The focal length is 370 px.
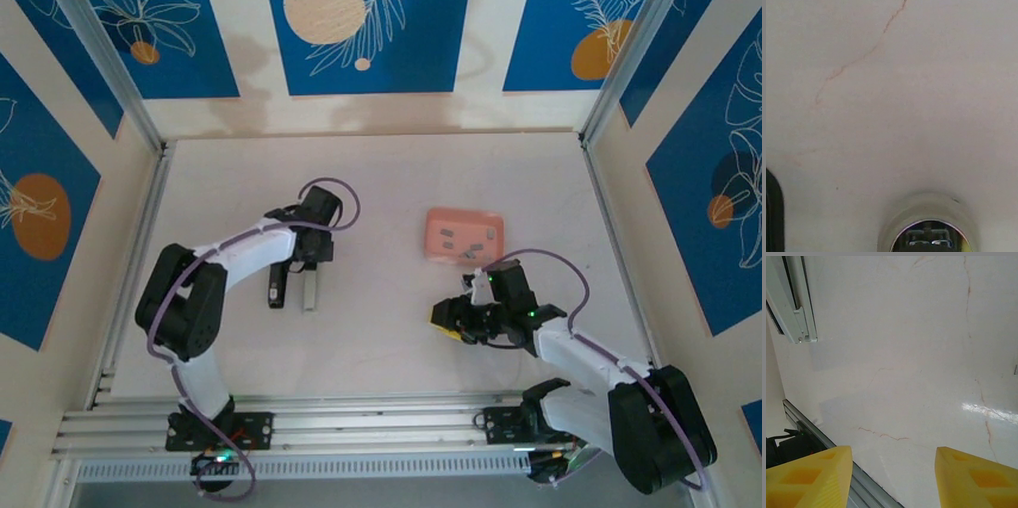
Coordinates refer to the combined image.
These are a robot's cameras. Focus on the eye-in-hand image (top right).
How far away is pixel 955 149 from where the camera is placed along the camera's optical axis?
13.5 cm

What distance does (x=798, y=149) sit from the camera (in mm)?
146

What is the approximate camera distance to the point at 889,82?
0.462ft

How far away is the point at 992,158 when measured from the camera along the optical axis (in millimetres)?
133

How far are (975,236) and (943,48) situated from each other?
7.1cm

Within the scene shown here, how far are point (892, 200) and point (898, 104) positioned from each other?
37 mm

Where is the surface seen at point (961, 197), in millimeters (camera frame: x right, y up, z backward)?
(26, -27, -134)

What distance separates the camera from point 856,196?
0.462 ft

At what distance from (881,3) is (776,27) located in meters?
0.04

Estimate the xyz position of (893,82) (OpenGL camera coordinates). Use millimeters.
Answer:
(1, 17, -140)

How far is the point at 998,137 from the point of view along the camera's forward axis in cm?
13.3

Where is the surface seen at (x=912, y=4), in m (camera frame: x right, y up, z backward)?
(0.008, 0.046, -0.141)

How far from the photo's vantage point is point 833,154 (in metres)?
0.14

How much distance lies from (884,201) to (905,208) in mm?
11

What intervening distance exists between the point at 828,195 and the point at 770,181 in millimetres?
23

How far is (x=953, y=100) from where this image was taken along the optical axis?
0.447ft

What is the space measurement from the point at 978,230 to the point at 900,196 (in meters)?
0.03

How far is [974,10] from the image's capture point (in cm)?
13.7
